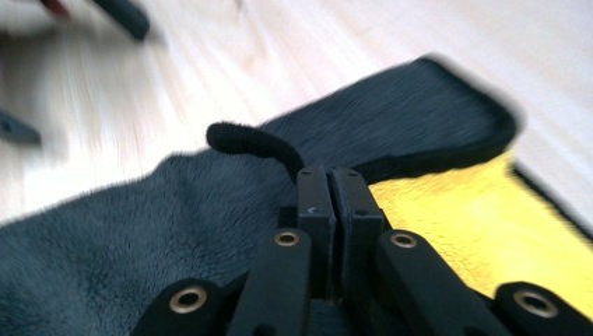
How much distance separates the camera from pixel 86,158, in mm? 163 mm
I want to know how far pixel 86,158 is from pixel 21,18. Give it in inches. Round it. 6 in
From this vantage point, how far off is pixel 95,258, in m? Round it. 0.12 m
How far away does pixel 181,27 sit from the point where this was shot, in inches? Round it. 9 in
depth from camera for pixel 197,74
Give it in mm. 197 mm
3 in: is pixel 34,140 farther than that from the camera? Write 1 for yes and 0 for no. 1
